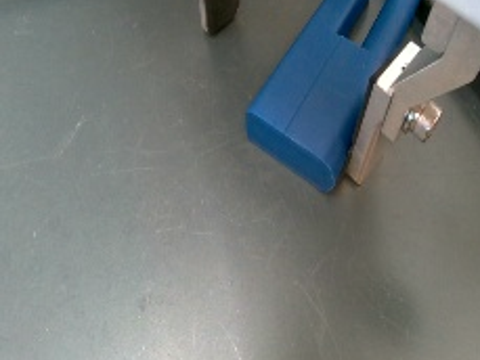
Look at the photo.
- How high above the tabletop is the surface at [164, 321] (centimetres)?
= 0.0
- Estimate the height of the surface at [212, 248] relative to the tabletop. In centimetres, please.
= 0.0
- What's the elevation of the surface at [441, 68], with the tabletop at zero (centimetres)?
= 4.7
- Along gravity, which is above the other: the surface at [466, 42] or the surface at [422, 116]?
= surface at [466, 42]
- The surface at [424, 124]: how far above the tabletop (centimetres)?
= 3.2
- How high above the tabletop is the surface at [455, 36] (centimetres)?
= 5.5
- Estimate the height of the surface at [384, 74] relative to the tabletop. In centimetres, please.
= 3.6
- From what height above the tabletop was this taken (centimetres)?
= 11.1
